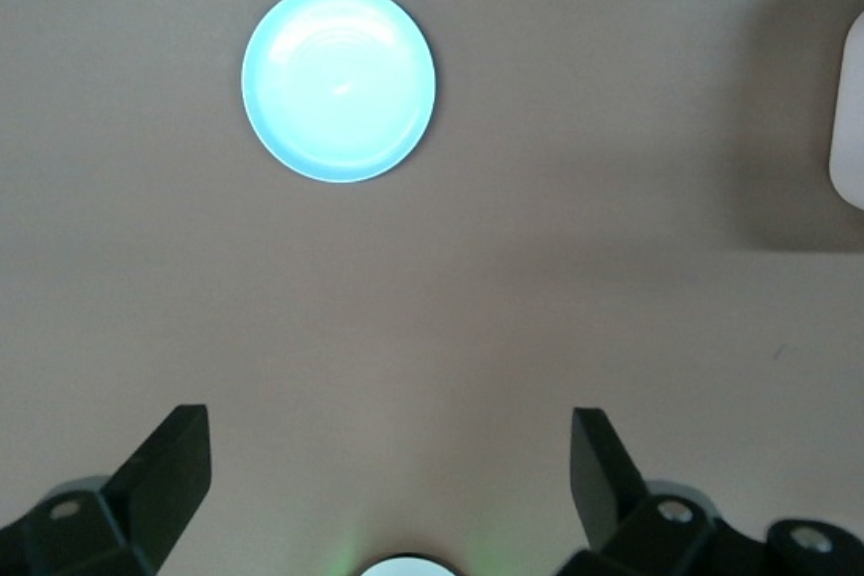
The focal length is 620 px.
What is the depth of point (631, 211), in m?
0.609
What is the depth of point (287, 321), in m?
0.654
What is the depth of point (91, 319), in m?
0.667
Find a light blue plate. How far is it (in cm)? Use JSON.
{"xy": [336, 76], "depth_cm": 59.2}
